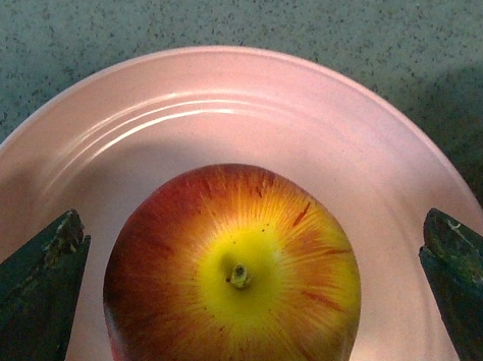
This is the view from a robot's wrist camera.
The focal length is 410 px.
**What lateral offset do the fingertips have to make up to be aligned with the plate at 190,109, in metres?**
Left by 0.018 metres

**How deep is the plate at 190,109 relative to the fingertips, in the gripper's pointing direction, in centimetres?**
8.4 centimetres

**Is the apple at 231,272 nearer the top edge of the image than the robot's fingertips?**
No

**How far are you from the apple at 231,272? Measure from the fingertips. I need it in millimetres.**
14 millimetres

